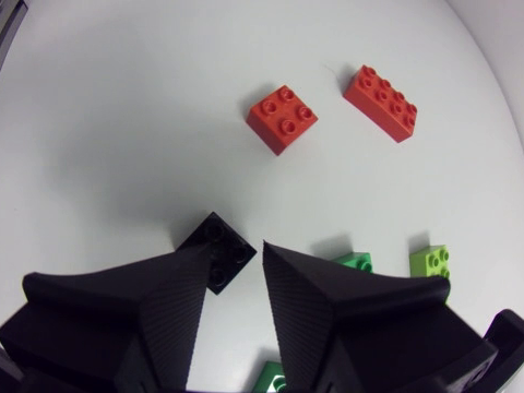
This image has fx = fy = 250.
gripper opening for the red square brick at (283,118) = 3.6 cm
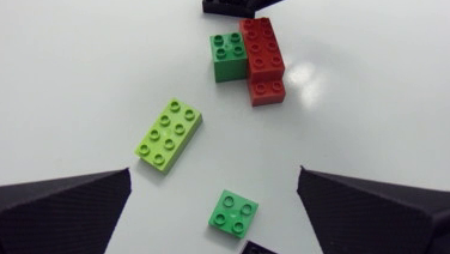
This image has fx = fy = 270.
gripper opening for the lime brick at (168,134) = 3.4 cm
